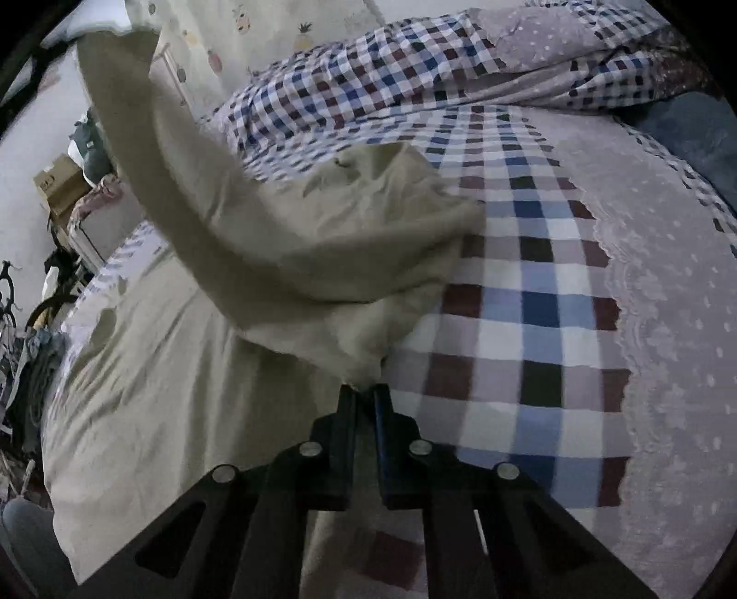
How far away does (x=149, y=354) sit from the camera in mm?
224

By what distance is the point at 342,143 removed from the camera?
43.2 centimetres

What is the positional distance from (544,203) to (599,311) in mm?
115

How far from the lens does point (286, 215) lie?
27.1 centimetres

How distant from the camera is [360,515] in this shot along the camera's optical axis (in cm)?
10.2

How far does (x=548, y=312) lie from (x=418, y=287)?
0.081 m

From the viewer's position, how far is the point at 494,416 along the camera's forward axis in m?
0.121

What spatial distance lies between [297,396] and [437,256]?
118 millimetres

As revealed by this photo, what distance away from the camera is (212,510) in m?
0.049

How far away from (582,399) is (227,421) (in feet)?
0.651

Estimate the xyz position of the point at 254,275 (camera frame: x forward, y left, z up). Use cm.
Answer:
(14.3, 5.9, 2.4)

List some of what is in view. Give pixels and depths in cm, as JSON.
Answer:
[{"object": "cream beige garment", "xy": [286, 240], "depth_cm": 14.9}]

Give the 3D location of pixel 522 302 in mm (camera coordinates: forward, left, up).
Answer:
(153, -96, 11)

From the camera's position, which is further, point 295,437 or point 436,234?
point 436,234

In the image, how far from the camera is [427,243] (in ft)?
0.548

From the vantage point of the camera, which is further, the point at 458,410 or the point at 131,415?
the point at 131,415

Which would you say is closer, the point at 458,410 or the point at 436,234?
the point at 458,410

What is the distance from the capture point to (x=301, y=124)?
0.546 meters
